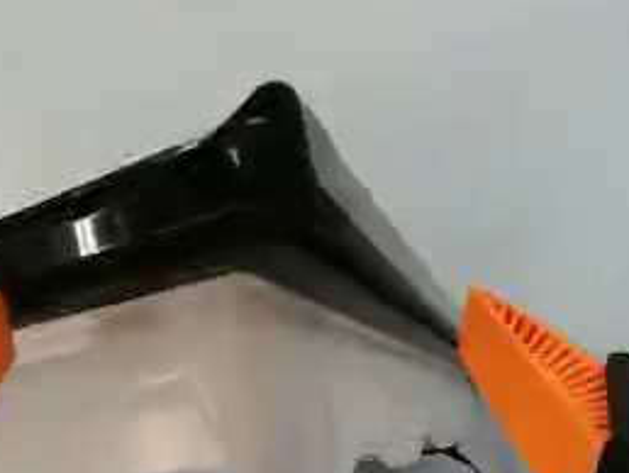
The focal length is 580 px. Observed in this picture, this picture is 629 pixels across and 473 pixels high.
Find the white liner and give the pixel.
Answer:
(254, 384)

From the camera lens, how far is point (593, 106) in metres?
0.929

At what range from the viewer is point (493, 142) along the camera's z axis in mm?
963

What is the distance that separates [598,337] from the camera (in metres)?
0.853

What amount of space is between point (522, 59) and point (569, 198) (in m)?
0.248

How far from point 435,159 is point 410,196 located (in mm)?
74

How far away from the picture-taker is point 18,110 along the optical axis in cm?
134.3

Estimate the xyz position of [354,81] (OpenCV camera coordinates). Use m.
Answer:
(0.073, -0.288, 1.071)

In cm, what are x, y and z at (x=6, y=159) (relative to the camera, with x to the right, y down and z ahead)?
(-74.1, -18.2, 130.7)

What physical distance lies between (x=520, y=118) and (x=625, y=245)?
0.790ft

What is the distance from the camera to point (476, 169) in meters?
0.958

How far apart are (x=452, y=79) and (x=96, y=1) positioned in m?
0.914

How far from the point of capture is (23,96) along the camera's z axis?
1.352 metres

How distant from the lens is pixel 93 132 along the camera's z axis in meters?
1.236

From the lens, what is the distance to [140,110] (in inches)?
47.61
